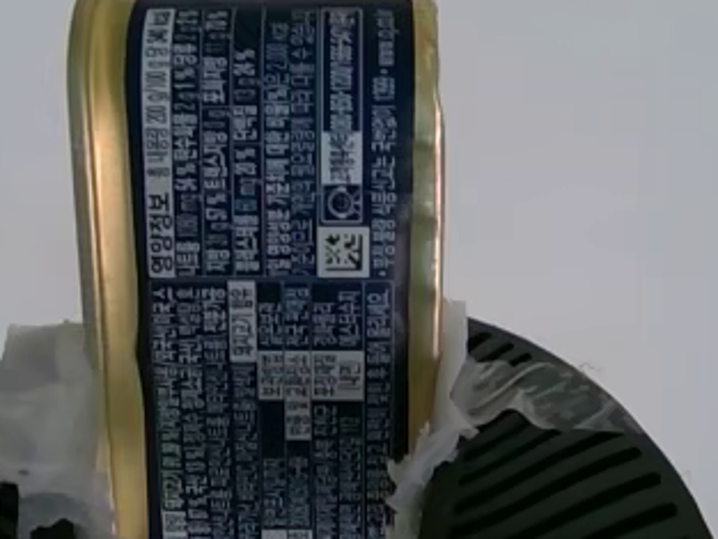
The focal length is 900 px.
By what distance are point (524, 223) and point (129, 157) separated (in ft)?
2.057

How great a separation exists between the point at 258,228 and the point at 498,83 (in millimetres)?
535

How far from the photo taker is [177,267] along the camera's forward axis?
0.110 metres

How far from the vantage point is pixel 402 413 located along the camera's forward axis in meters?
0.113

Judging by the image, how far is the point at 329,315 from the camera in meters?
0.111

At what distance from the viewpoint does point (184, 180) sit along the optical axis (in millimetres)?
109

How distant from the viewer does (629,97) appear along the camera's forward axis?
0.628 m

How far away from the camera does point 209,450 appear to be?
0.113 m

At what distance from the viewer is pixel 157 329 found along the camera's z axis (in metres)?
0.111

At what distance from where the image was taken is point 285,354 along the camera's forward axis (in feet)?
0.366

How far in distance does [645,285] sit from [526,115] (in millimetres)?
218

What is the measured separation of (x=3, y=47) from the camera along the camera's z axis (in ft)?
1.940

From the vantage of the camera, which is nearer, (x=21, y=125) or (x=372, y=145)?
(x=372, y=145)

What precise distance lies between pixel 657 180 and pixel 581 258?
9.4cm

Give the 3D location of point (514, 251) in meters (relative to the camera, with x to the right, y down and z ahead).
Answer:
(0.127, -0.014, 0.736)

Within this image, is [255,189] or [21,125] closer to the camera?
[255,189]

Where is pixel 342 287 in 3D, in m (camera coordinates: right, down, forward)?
(-0.002, 0.002, 0.111)

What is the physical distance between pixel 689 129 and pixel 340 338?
23.54 inches

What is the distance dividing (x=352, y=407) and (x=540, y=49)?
52.7 cm

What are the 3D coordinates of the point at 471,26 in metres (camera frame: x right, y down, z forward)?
(0.072, -0.156, 0.585)
